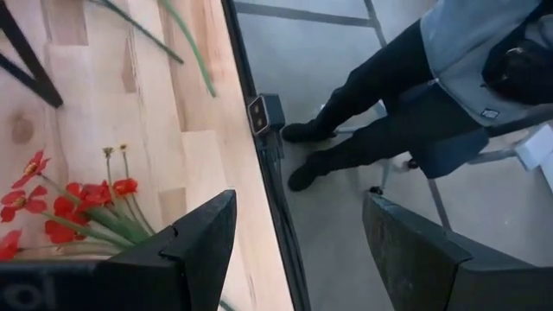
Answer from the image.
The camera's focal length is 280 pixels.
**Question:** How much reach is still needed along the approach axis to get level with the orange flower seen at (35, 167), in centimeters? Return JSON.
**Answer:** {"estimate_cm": 12.4}

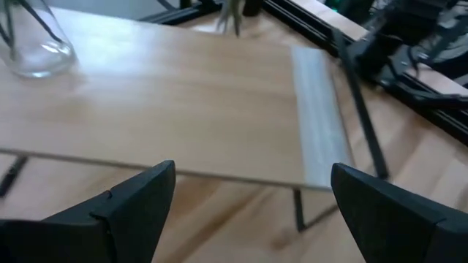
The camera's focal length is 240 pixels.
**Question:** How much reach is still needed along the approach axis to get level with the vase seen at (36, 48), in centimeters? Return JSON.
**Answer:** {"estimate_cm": 16.8}

